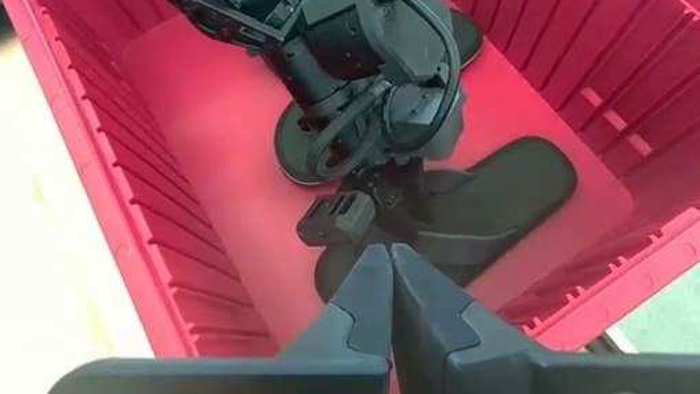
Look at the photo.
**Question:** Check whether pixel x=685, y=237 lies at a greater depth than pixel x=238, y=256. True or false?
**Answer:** false

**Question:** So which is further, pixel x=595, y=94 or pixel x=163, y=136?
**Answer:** pixel x=163, y=136

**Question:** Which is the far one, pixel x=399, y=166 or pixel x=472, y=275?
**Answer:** pixel x=472, y=275

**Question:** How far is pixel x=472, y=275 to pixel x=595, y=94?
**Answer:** around 21.0 centimeters

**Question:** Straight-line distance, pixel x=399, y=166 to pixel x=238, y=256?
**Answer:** around 21.0 centimeters

